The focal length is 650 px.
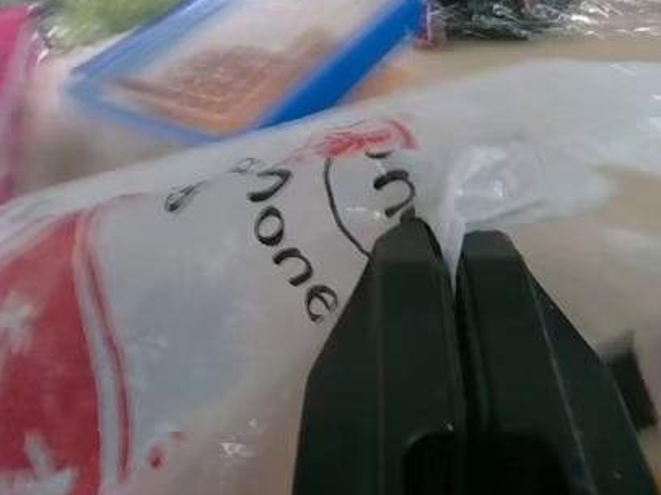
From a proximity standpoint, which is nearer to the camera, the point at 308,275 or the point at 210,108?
the point at 308,275

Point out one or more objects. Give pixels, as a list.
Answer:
- thin translucent white plastic bag (179, 293)

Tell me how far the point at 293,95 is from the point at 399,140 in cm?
16.9

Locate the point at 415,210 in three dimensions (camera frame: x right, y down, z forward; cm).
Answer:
(1.4, -0.6, 10.0)

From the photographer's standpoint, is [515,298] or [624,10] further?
[624,10]

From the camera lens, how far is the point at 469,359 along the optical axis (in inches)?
2.64

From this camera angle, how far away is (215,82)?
29.4cm

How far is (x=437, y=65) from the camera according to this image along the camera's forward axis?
1.256 feet

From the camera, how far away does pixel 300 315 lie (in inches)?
4.18

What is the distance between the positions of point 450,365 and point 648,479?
0.067 ft

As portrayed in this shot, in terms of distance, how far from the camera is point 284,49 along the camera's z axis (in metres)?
0.306

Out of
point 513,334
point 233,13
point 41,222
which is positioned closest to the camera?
point 513,334

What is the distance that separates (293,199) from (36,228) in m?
0.060

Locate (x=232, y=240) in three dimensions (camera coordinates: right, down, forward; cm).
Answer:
(-1.7, -0.1, 11.5)

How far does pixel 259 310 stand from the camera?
0.358 feet

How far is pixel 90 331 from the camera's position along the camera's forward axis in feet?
0.402

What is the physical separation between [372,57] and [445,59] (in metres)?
0.100

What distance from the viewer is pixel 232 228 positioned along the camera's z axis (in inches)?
4.55
